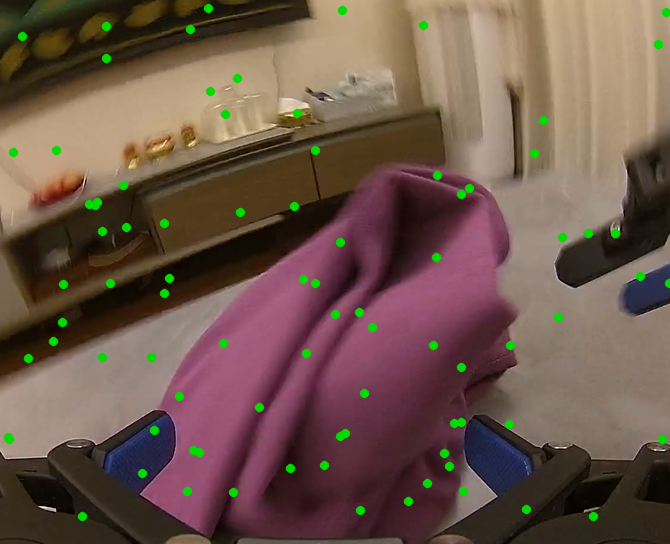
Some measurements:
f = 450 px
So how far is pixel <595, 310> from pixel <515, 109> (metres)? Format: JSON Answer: {"estimate_m": 1.72}
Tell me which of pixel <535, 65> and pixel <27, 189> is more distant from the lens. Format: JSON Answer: {"estimate": "pixel <535, 65>"}
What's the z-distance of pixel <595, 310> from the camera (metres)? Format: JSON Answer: {"estimate_m": 0.33}
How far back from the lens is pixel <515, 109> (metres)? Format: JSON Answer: {"estimate_m": 1.77}
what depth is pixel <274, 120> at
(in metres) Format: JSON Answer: {"estimate_m": 1.62}
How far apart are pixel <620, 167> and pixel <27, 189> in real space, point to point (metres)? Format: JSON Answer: {"estimate_m": 2.27}
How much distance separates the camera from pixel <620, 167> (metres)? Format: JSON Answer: {"estimate_m": 1.50}
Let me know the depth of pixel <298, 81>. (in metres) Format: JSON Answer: {"estimate_m": 1.71}
